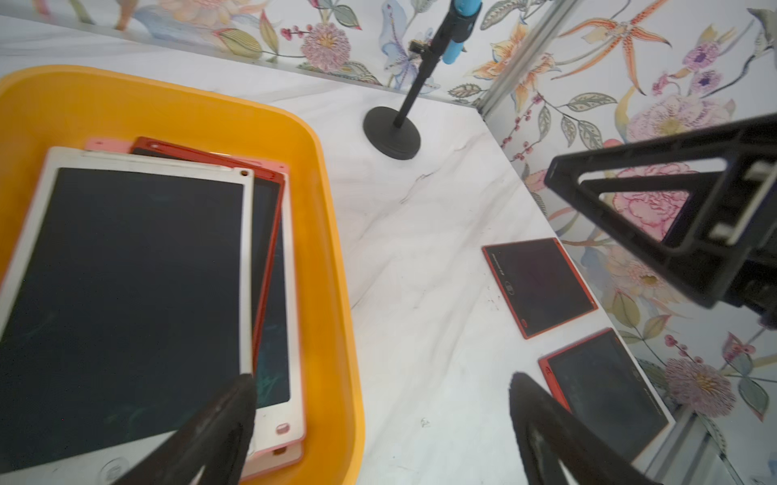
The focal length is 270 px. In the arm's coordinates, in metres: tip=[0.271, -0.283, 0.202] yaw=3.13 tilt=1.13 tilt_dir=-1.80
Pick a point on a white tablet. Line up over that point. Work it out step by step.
White tablet: at (125, 292)
Spot straight below the gripper: (296, 418)
Gap right in the image ≈ -0.145 m
Gap up in the image ≈ 0.074 m
Image right, in the arm's axes = (cos(yaw), sin(yaw)) = (cos(3.13), sin(3.13)) = (-1.000, 0.012)
Image up, in the arm's axes = (-sin(yaw), cos(yaw)) = (-0.012, -1.000)
Move = gap right · image right + gap up · image up = -0.145 · (-1.000, 0.012) + 0.074 · (-0.012, -1.000) = (0.144, -0.076) m
Target = tip + move = (0.271, -0.283) + (0.144, -0.076) = (0.415, -0.359) m
Distance to move = √(0.144² + (-0.076)²) = 0.163 m
Already lined up (within 0.02 m)? 0.163 ≥ 0.02, so no
